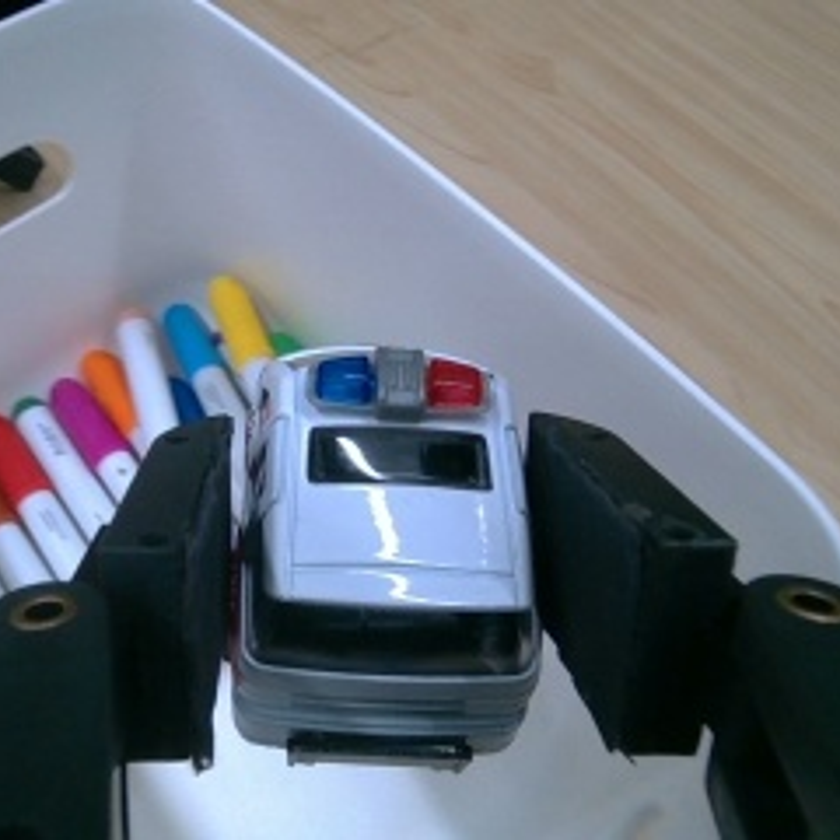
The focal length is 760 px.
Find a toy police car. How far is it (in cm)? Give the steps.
Position in the image: (383, 642)
Endpoints: (380, 761), (398, 352)
Size in the image = √((398 − 380)² + (761 − 352)²) = 409 px
Real size ≈ 5.0 cm
Depth = focal length × real size ÷ size in the image = 760 × 5.0 ÷ 409 = 9.3 cm
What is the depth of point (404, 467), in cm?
9.4
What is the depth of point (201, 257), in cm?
29.4
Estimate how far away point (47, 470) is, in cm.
28.9
